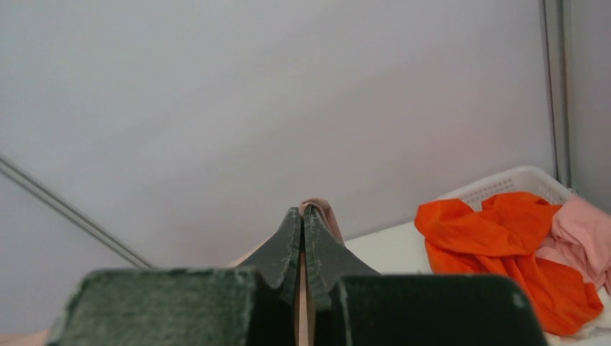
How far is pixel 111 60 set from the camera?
0.59 m

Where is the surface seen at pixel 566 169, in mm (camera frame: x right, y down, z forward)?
(606, -7, 702)

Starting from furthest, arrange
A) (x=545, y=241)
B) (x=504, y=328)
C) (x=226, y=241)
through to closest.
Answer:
(x=226, y=241), (x=545, y=241), (x=504, y=328)

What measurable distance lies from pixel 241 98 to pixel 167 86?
0.15 meters

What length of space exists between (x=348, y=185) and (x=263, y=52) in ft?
1.22

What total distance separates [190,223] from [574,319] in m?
0.83

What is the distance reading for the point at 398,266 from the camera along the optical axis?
2.468 feet

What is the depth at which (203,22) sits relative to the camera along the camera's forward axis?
1.798ft

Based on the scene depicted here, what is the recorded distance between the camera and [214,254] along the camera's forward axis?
0.94m

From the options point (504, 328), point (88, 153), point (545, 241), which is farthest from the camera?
point (88, 153)

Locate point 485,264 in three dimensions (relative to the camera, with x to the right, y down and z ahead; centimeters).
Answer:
(32.0, 16.0, 53.6)

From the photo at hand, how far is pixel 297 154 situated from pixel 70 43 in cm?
48.3

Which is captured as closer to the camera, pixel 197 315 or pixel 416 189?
pixel 197 315

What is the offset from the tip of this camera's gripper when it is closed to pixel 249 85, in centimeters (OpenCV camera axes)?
(-10.7, -19.2, 46.7)

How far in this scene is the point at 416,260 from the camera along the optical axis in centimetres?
74.0

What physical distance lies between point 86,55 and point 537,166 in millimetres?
1000

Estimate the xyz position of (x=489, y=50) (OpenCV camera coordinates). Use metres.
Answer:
(0.345, -0.227, 0.568)

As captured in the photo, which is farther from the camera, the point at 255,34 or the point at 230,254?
the point at 230,254

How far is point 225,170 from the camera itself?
0.75 meters

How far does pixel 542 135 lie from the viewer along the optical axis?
676 mm

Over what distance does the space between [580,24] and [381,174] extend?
43.4 centimetres

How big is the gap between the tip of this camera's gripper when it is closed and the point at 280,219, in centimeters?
71.1

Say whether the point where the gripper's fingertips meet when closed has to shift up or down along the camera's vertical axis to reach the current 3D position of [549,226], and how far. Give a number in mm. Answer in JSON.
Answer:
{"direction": "down", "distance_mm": 77}

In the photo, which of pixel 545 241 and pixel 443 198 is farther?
pixel 443 198

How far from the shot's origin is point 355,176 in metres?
0.75

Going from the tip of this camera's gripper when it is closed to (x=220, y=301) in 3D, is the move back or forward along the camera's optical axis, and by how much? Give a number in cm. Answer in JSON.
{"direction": "back", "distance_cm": 11.9}

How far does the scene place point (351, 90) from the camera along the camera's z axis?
62.1 cm
